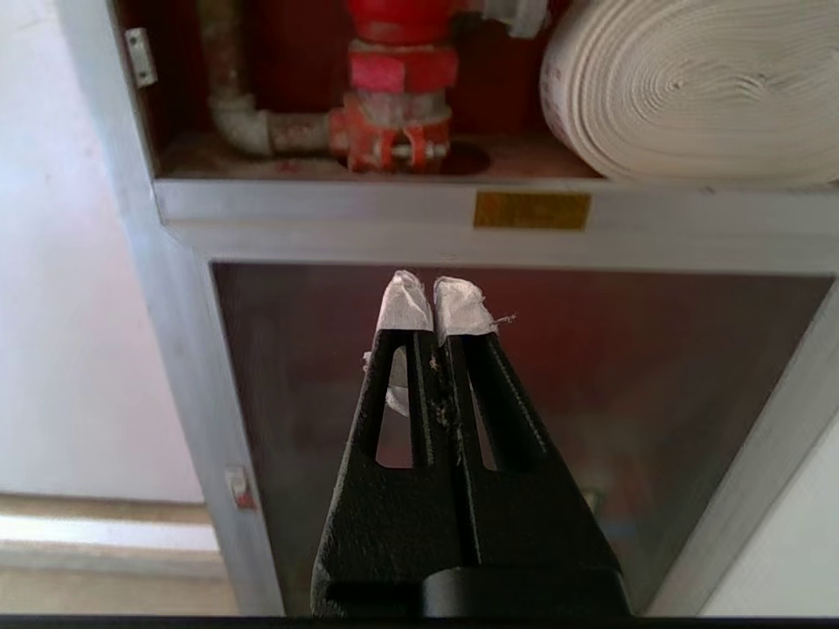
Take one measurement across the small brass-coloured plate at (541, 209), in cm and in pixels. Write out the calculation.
Physical size ≈ 9.6 cm
Endpoints: (474, 209), (592, 210)
Size in pixels = sqrt((592 - 474)^2 + (210 - 209)^2) = 118 px
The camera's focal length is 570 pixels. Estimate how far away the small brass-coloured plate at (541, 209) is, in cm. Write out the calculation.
Depth = focal length * physical size / size in pixels = 570 * 9.6 / 118 = 46.4 cm
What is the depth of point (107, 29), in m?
0.400
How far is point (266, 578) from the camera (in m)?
0.846
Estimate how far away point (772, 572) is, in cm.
68.3
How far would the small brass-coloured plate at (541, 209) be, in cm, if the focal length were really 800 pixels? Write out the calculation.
Depth = focal length * physical size / size in pixels = 800 * 9.6 / 118 = 65.1 cm
